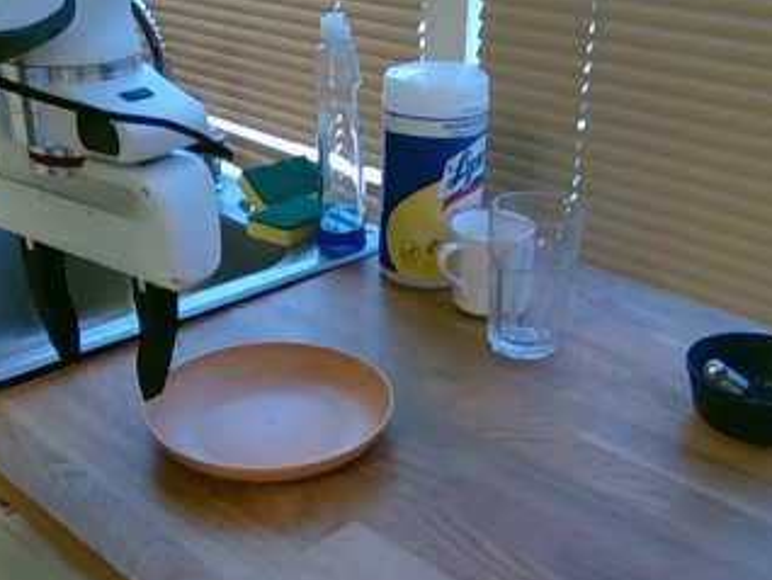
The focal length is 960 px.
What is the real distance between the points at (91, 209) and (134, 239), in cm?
3.8
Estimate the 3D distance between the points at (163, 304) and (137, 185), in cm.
9.0
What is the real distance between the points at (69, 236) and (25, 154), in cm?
5.7
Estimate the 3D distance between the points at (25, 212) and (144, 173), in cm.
13.5
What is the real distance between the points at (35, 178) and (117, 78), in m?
0.103
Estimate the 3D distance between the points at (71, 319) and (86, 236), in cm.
10.1
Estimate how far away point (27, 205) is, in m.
0.622
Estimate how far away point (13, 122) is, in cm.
55.3
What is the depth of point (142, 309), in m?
0.611
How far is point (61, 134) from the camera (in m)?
0.542
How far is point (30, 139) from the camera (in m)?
0.553
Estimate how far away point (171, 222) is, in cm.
54.5
